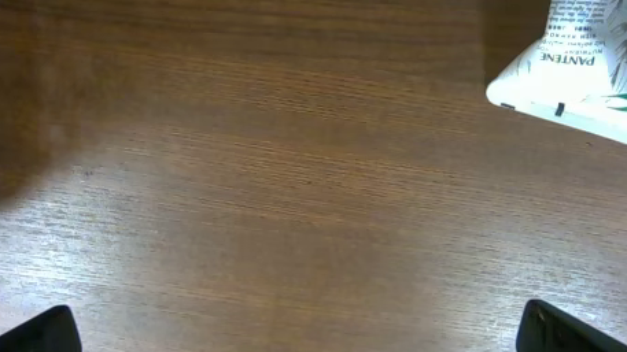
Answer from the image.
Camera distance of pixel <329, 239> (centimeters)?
Close to 29.2 centimeters.
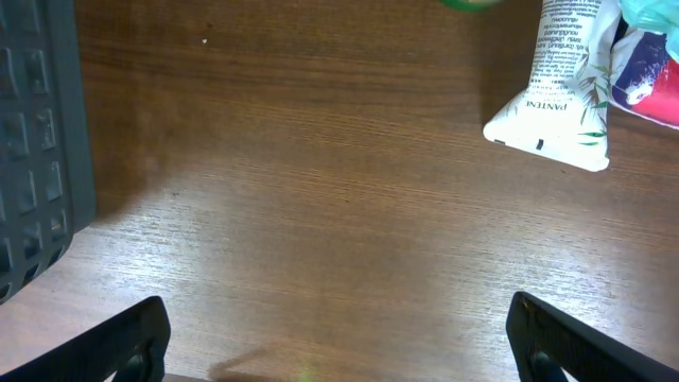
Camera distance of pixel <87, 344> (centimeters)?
Close to 7.0 centimeters.
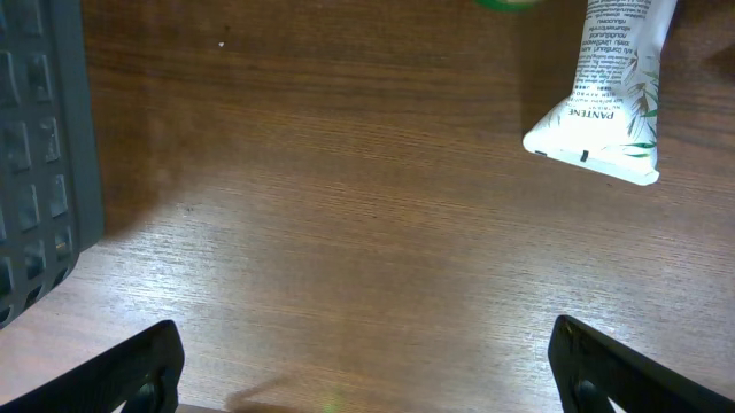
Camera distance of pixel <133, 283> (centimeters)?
Close to 32.0 centimeters.
